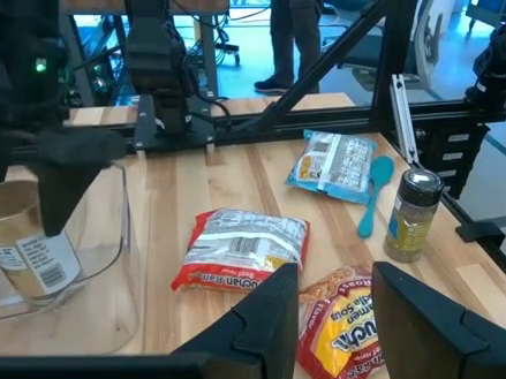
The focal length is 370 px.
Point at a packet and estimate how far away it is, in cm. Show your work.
Location: (331, 171)
Edges: (301, 155), (369, 172)
Apparent size = sqrt((369 - 301)**2 + (172 - 155)**2) = 70 px
Real size ~ 10.2 cm
Depth = focal length * real size / apparent size = 370 * 10.2 / 70 = 53.9 cm
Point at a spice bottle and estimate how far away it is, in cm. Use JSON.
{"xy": [421, 184], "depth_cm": 38.2}
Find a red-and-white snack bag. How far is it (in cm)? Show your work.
Location: (243, 242)
Edges: (188, 248), (305, 253)
Apparent size = sqrt((305 - 188)**2 + (253 - 248)**2) = 117 px
Real size ~ 12.7 cm
Depth = focal length * real size / apparent size = 370 * 12.7 / 117 = 40.2 cm
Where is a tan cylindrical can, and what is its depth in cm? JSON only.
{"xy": [36, 259], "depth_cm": 32.8}
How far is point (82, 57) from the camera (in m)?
1.680
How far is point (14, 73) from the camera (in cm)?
27.1
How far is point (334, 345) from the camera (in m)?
0.301
